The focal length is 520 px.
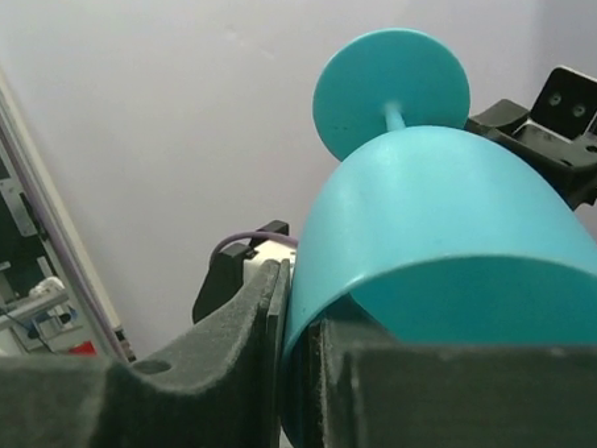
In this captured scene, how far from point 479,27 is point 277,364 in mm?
878

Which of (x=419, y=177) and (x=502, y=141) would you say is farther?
(x=502, y=141)

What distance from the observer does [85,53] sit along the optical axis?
0.826m

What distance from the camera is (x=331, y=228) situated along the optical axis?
0.120 m

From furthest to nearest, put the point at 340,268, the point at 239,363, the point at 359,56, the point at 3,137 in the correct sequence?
the point at 3,137, the point at 359,56, the point at 340,268, the point at 239,363

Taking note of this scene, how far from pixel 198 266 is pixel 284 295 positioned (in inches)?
30.88

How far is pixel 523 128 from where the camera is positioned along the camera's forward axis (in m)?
0.318

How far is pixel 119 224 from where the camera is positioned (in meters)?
0.870

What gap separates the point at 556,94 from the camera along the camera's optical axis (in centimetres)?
34.1

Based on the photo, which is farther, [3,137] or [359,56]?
[3,137]

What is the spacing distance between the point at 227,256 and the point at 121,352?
48.2 centimetres

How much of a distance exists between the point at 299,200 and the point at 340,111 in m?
0.639

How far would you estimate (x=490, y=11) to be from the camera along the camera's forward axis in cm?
84.7

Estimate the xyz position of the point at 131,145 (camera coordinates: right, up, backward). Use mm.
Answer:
(-272, 128, -852)

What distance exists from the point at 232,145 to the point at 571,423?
2.791ft

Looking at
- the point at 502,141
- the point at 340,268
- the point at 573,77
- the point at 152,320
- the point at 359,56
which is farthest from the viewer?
the point at 152,320

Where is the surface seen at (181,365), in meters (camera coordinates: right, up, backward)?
(-0.016, -0.020, -0.073)

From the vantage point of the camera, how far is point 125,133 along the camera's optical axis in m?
0.848

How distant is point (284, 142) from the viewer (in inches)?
33.98

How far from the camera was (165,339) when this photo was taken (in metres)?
0.905

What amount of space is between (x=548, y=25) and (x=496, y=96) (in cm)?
15.1

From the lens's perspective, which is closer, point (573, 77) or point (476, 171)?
point (476, 171)

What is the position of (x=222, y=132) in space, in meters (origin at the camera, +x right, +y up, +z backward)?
(-0.125, 0.151, -0.856)
